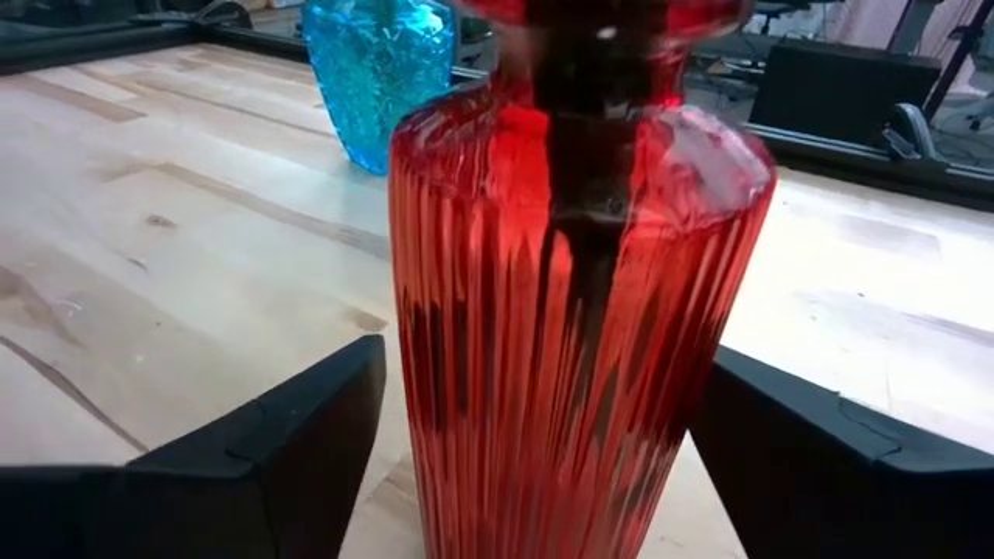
Q1. Is the ribbed red vase at column 575, row 311 inside 30 mm of the manipulator's finger tips?
A1. no

